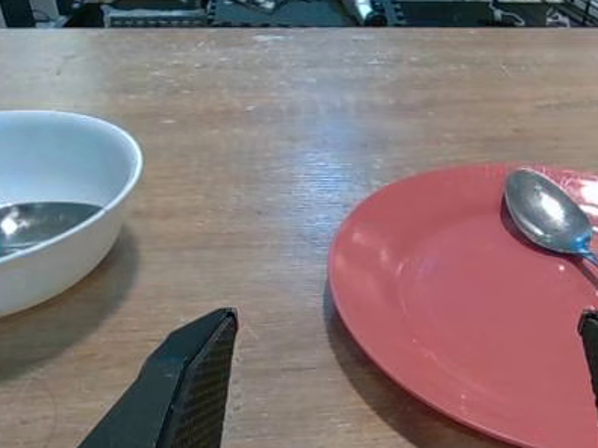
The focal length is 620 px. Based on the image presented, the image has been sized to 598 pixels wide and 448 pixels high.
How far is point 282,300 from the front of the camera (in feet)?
0.865

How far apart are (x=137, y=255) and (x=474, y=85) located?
1.097 ft

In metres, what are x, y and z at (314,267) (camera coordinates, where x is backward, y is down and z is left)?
(-0.286, 0.020, -0.007)

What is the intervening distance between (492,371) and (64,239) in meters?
0.167

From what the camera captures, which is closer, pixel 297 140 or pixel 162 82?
pixel 297 140

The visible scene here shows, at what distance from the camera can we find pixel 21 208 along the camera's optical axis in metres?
0.301

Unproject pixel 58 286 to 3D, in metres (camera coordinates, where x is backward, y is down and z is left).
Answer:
(-0.255, 0.026, 0.097)

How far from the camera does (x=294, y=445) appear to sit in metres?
0.202

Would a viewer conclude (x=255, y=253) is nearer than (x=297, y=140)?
Yes

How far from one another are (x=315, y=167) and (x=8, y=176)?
167 millimetres

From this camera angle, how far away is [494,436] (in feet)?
0.610

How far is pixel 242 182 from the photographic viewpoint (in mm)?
363

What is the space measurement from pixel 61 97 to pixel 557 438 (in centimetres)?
43.1

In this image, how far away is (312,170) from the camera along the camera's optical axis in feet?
1.234

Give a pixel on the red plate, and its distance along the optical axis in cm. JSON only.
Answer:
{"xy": [492, 333], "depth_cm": 23.9}

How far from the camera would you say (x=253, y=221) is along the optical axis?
32.2 centimetres

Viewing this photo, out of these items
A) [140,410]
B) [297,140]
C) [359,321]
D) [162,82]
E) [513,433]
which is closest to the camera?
[140,410]

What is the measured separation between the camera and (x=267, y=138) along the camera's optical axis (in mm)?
419
